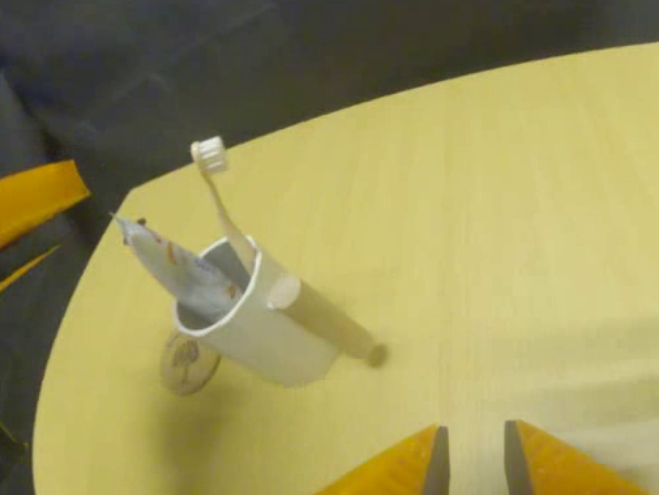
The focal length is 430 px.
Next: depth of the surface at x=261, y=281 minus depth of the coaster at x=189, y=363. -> Estimated -14.0 centimetres.
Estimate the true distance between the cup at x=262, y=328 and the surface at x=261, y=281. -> Looks like 3.3 centimetres.
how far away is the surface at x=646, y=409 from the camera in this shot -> 16.5 centimetres or so.
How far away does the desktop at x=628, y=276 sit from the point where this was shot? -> 22.1 centimetres, roughly.
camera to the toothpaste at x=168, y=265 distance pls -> Looks like 24.4 centimetres.
